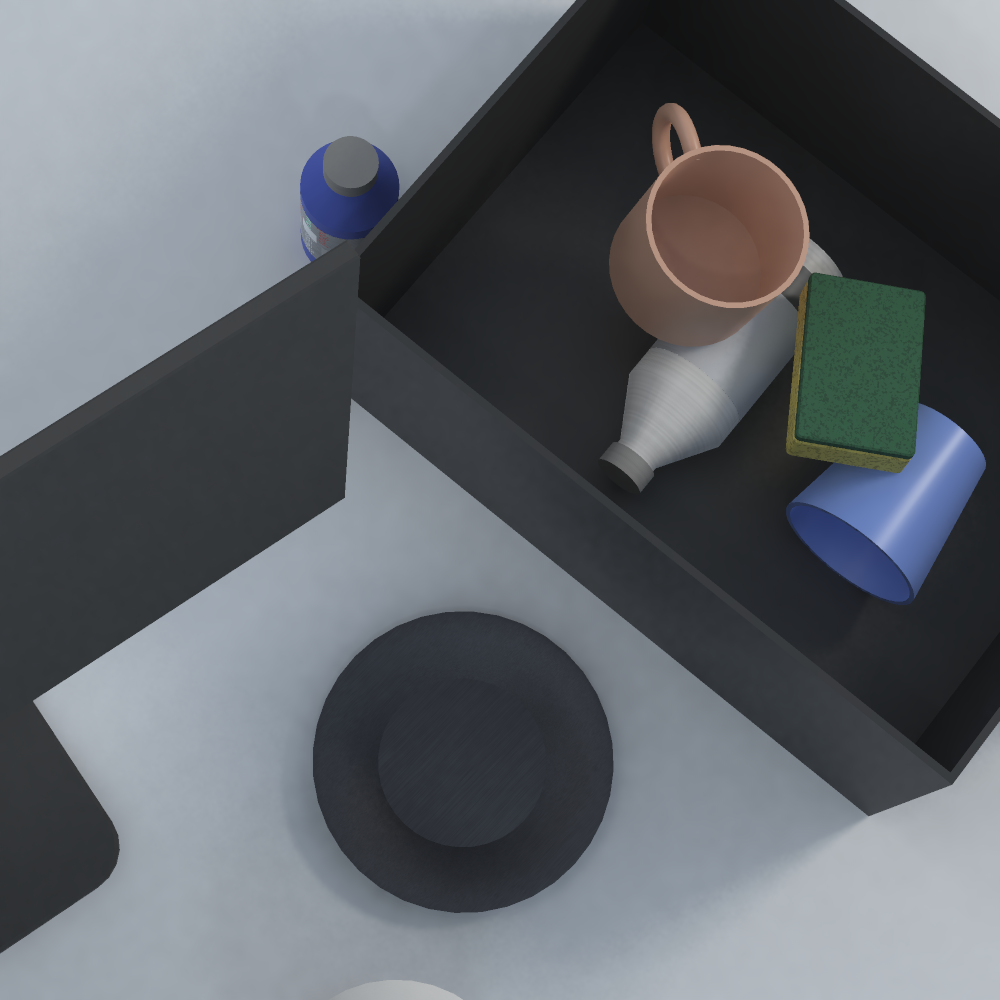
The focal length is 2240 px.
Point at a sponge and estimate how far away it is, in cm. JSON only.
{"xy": [856, 373], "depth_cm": 121.7}
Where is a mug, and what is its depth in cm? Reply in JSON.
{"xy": [706, 239], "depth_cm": 125.5}
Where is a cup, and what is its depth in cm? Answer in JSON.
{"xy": [891, 511], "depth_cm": 121.8}
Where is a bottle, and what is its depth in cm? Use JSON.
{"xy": [344, 194], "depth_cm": 121.7}
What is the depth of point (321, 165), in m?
1.227
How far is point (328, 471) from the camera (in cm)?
106.4
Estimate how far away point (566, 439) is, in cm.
130.0
